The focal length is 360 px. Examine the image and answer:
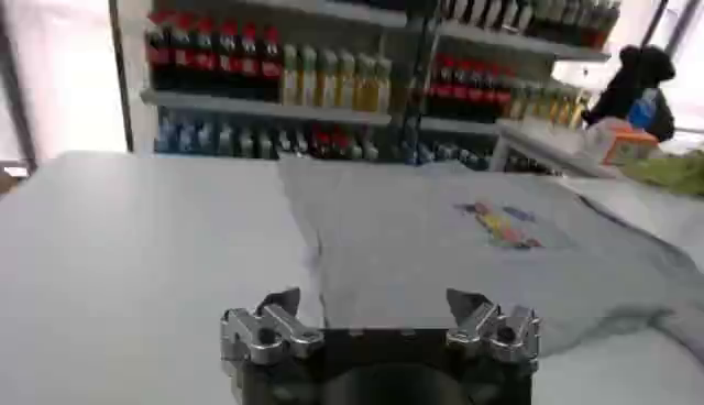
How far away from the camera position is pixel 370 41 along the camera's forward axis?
1308mm

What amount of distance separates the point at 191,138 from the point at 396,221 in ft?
3.407

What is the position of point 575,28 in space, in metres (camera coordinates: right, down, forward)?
(0.887, -0.712, 1.432)

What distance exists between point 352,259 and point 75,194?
0.305 meters

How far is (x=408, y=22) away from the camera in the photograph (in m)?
1.199

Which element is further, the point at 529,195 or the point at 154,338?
the point at 529,195

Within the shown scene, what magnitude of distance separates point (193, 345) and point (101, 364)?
0.177 feet

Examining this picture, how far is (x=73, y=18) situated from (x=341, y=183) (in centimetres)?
169.9

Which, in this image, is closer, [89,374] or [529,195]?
[89,374]

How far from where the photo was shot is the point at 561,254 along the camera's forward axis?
461mm

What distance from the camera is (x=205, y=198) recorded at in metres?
0.424

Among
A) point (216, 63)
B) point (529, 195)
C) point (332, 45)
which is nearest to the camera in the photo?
point (529, 195)

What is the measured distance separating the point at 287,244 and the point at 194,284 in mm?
101

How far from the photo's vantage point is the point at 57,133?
1711mm

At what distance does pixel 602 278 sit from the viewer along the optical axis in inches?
16.75

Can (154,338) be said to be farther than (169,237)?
No

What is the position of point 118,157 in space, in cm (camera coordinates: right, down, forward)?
(-30.8, -6.4, 47.3)

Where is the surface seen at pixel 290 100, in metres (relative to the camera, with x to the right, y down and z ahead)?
(-0.218, -0.372, 1.271)

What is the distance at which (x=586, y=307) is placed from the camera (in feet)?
1.216

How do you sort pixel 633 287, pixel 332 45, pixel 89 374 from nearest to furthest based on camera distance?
pixel 89 374
pixel 633 287
pixel 332 45

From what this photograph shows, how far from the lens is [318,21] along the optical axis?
1.259m

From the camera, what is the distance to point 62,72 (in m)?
1.594

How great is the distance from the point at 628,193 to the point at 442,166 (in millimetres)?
421
